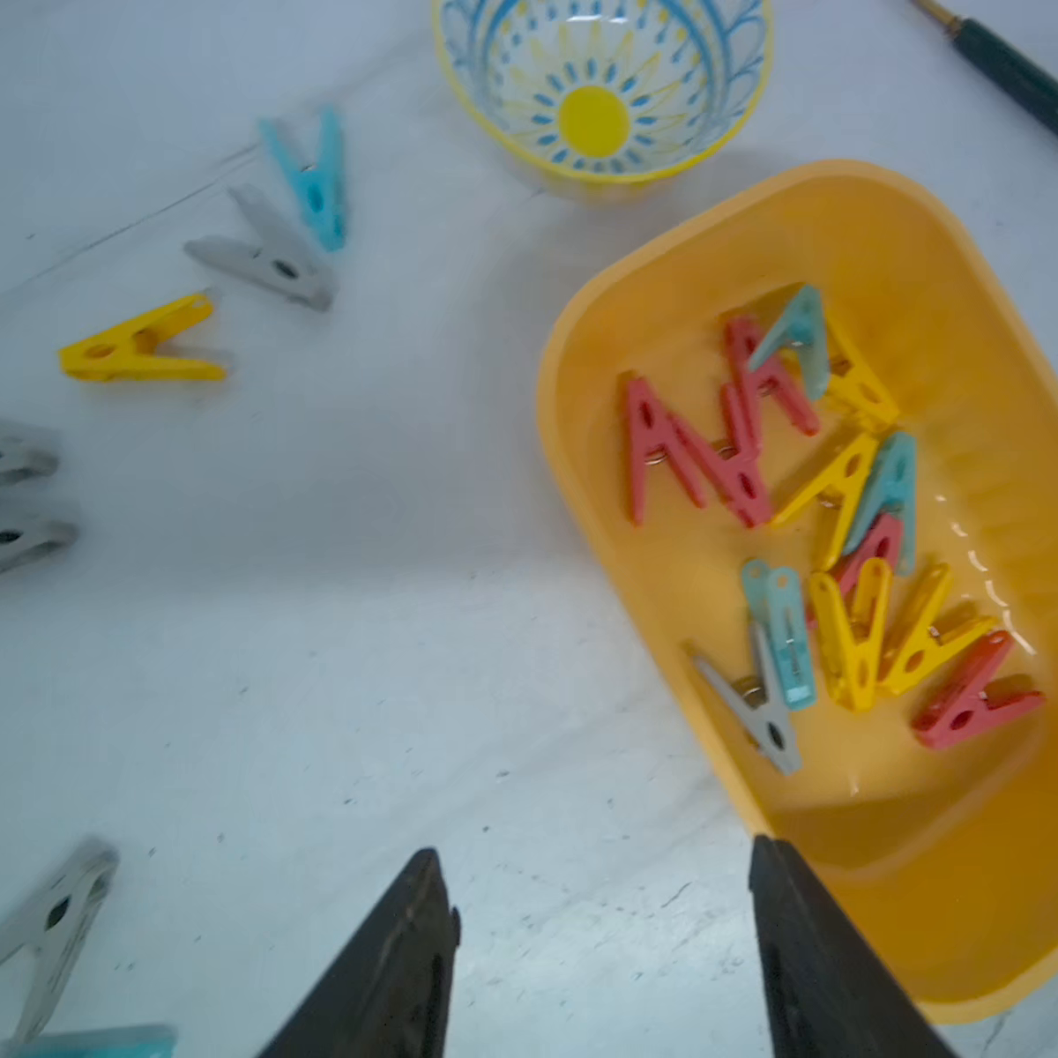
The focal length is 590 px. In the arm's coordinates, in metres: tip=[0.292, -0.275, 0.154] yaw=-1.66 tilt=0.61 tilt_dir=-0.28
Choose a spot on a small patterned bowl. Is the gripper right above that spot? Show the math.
Small patterned bowl: at (601, 91)
Spot straight below the gripper: (538, 716)
Offset right in the picture ≈ 0.027 m
Offset up in the picture ≈ 0.247 m
Picture right, in the arm's axes = (cos(yaw), sin(yaw)) = (cos(-1.66), sin(-1.66)) = (-0.089, -0.996)
Picture up, in the arm's axes = (-sin(yaw), cos(yaw)) = (0.996, -0.089)
Move = offset right × picture right + offset up × picture up = 0.027 × (-0.089, -0.996) + 0.247 × (0.996, -0.089) = (0.244, -0.049) m
New position = tip + move = (0.292, -0.275) + (0.244, -0.049) = (0.536, -0.324) m
Distance to move = √(0.244² + (-0.049)²) = 0.249 m
Lined up (within 0.02 m)? 0.249 ≥ 0.02, so no
